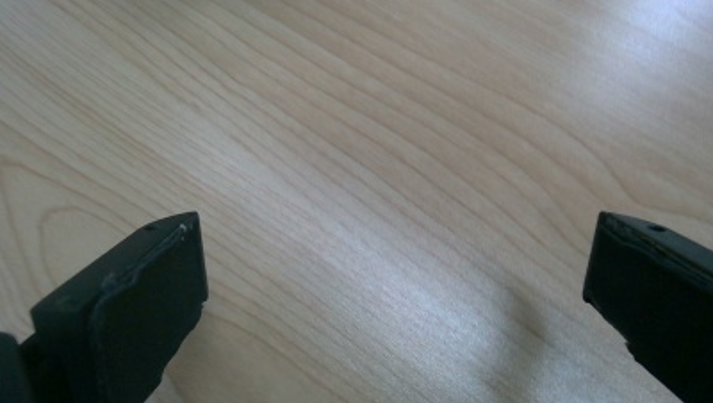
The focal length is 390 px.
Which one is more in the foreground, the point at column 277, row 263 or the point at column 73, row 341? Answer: point at column 73, row 341
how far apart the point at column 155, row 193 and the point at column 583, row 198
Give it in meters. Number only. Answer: 0.141
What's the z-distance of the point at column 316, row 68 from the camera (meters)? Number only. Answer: 0.153
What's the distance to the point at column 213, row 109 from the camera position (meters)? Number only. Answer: 0.143
